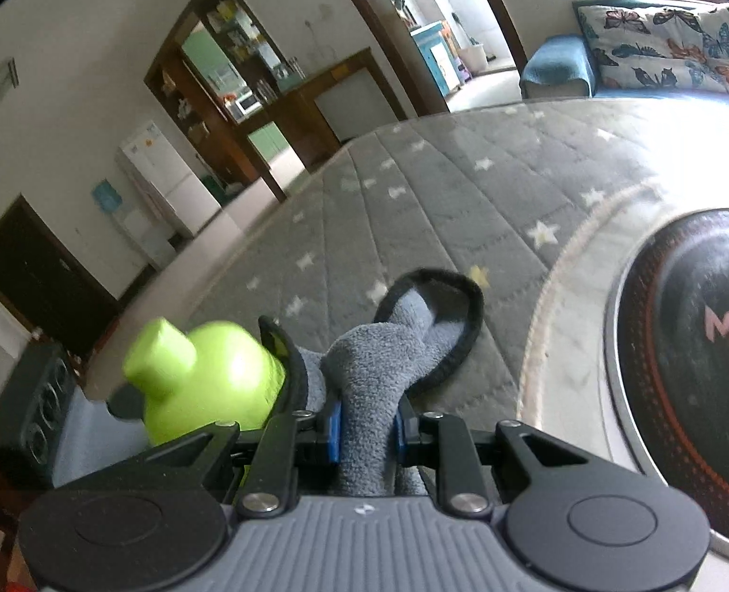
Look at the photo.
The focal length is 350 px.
How far away does the bottle at (207,379) sit from the point where this was shot, in meters? Leave out the unit. (Use "n/a" if it's out of view.) 0.121
